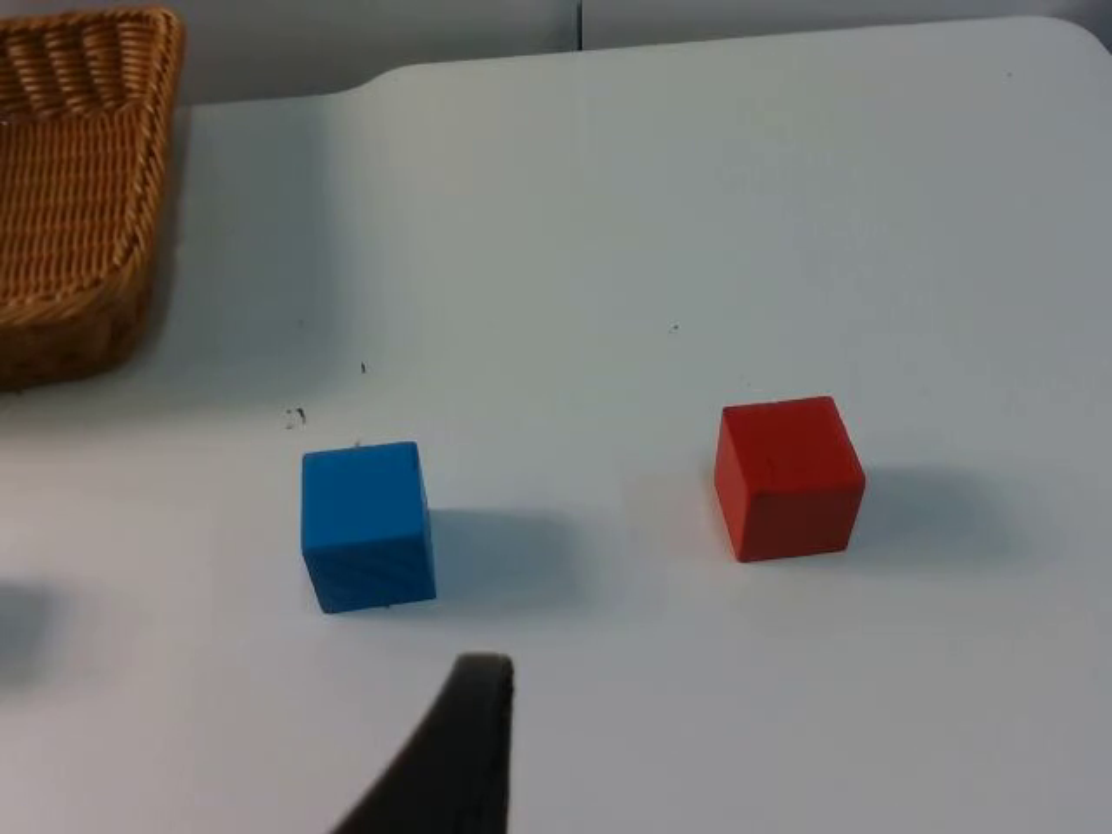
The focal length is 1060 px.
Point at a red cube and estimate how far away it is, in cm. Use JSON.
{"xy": [791, 478], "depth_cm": 42.9}
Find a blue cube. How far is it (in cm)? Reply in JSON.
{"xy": [365, 523], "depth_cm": 42.3}
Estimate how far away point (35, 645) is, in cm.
45.1
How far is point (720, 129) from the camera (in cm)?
68.2
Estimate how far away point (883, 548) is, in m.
0.466
